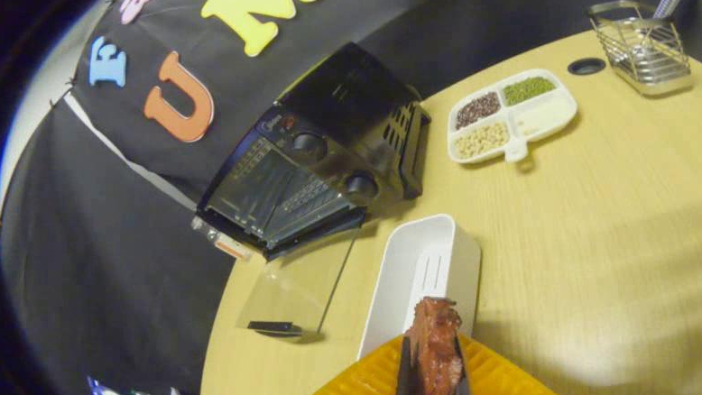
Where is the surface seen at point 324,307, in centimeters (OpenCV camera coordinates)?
(-4.0, 15.7, 35.1)

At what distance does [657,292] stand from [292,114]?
1.046 ft

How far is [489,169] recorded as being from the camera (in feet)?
0.946

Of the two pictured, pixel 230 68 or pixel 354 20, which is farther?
pixel 230 68

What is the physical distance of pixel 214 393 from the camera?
1.697 feet

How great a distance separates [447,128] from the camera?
40.9 centimetres

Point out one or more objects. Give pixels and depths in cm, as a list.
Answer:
- divided dish (512, 115): 29.1 cm
- toaster oven (318, 153): 28.2 cm
- table (640, 239): 11.8 cm

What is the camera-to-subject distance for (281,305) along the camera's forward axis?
434mm

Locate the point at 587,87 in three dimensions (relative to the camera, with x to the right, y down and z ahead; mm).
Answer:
(259, -164, 241)

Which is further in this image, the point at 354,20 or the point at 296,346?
the point at 354,20

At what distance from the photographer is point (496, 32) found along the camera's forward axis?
1.447 feet

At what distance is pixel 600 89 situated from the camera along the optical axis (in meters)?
0.225

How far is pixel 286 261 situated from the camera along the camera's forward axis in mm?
522

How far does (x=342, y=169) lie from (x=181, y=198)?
1.066m

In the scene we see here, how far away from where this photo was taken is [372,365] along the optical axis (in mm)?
102

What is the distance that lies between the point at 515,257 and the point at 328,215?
0.850ft

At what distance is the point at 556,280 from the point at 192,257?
1.198 metres

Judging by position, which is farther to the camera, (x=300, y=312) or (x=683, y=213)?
(x=300, y=312)
